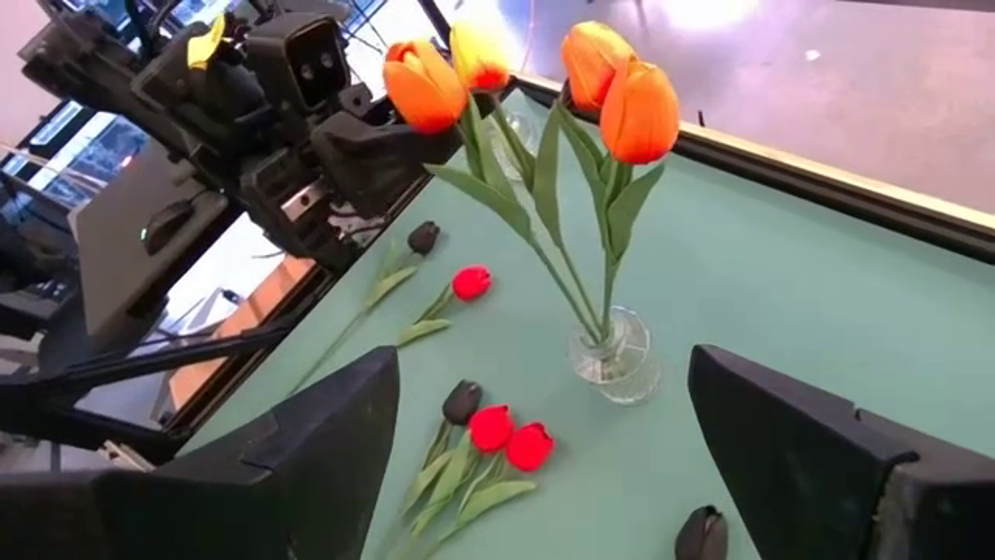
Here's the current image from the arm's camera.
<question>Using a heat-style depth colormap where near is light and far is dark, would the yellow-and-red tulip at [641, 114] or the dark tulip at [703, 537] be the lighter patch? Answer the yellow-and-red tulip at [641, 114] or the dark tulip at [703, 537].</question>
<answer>the yellow-and-red tulip</answer>
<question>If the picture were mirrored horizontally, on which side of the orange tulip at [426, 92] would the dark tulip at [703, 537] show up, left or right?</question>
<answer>left</answer>
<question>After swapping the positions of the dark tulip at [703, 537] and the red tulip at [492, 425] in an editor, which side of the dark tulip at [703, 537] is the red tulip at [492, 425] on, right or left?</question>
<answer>right</answer>
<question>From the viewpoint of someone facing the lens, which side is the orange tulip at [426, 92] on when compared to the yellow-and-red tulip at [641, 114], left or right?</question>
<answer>right</answer>
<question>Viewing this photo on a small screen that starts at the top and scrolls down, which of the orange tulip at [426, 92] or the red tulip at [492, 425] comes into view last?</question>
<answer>the red tulip</answer>
